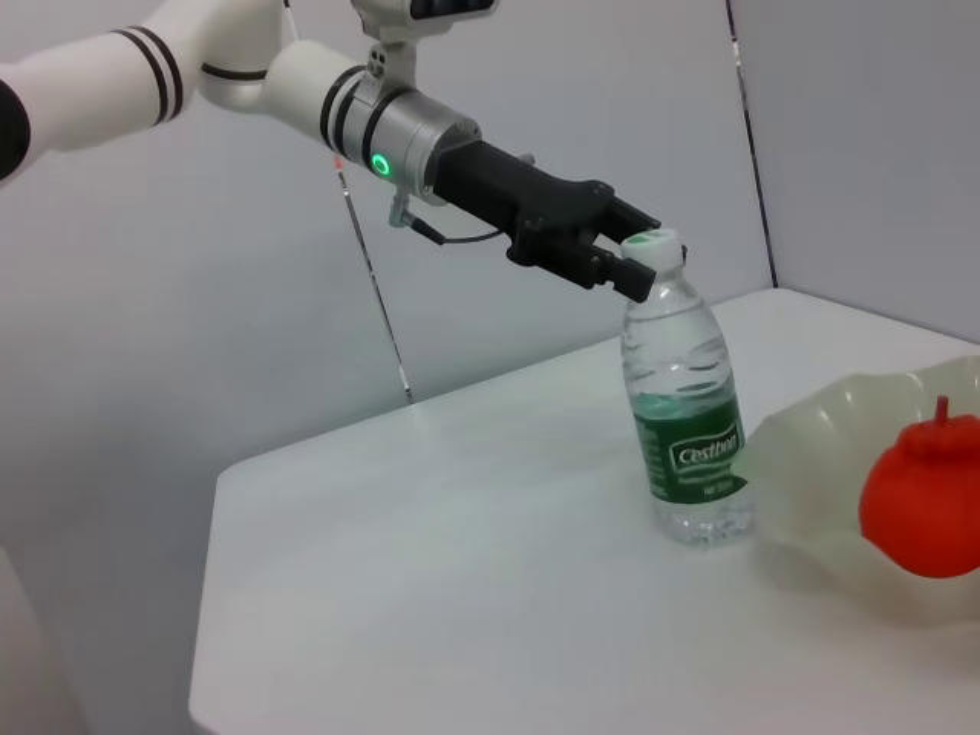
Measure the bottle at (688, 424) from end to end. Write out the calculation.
True size ≈ 18.8 cm
Opposite edges: (648, 232), (714, 543)
Size in pixels = √((714 − 648)² + (543 − 232)²) = 318 px
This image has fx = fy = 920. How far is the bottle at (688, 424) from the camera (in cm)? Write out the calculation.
Depth = focal length × true size / size in pixels = 920 × 18.8 / 318 = 54.4 cm
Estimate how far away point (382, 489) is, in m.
0.756
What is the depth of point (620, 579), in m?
0.540
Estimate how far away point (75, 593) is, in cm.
92.7
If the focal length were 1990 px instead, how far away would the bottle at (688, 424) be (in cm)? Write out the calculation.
Depth = focal length × true size / size in pixels = 1990 × 18.8 / 318 = 117.6 cm
